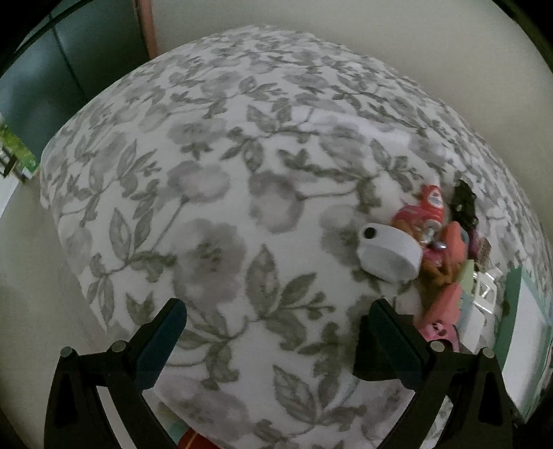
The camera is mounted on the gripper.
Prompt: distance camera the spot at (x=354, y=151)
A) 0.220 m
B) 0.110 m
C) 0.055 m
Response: A

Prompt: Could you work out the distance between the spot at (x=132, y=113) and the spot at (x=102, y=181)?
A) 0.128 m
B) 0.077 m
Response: A

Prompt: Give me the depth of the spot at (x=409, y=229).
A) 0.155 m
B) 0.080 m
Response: A

